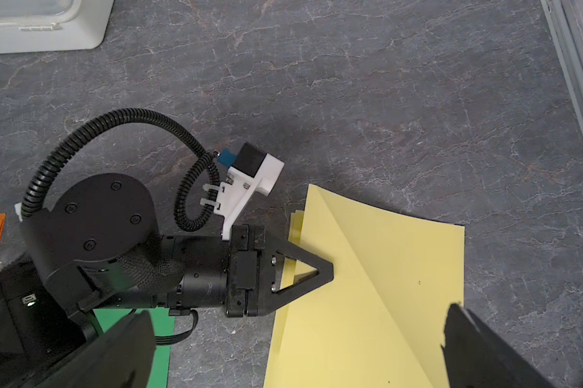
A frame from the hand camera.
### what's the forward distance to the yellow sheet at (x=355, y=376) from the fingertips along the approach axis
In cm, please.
13.9 centimeters

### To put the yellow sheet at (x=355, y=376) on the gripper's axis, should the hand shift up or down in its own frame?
down

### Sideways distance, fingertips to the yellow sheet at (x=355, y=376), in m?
right by 0.063 meters

